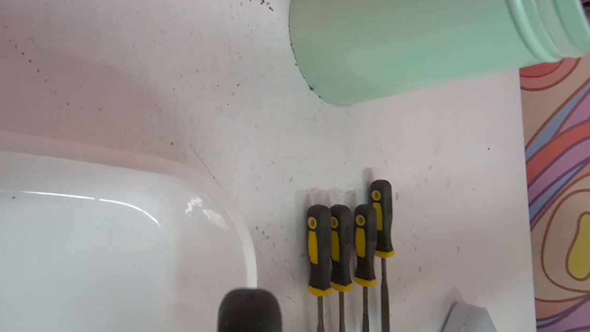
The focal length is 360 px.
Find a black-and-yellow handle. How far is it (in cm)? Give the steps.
Position in the image: (320, 219)
Edge pixels: (319, 204), (319, 296)
Size in pixels = 296 - 204 = 92 px
Real size ≈ 6.3 cm
Depth = focal length · real size / size in pixels = 360 · 6.3 / 92 = 24.7 cm
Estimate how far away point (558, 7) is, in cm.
15.0
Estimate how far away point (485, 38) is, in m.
0.175
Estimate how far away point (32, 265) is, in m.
0.167
